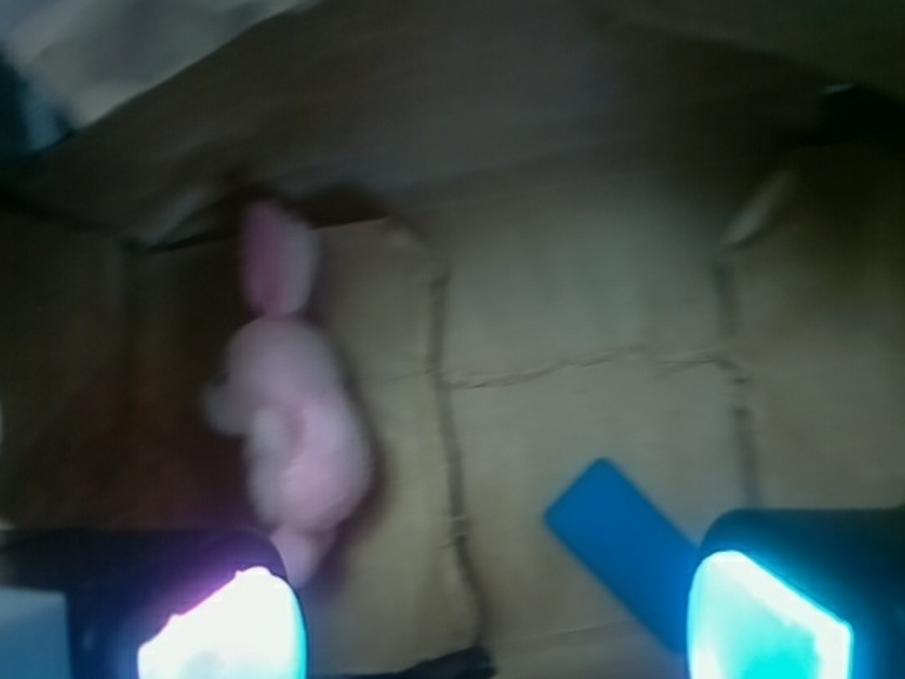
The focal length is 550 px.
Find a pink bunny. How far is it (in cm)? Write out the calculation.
Location: (284, 400)
Endpoints: (206, 411), (341, 378)
Span in the image = √((341 - 206)² + (411 - 378)²) = 139 px
True span ≈ 4.0 cm
Depth = focal length · true span / span in the image = 550 · 4.0 / 139 = 15.8 cm
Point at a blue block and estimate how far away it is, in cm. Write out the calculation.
Location: (625, 541)
Endpoints: (607, 587), (671, 523)
Span in the image = √((671 - 607)² + (587 - 523)²) = 91 px
True span ≈ 3.0 cm
Depth = focal length · true span / span in the image = 550 · 3.0 / 91 = 18.1 cm
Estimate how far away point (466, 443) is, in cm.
18.8
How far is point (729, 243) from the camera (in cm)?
17.0
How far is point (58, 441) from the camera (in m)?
0.14
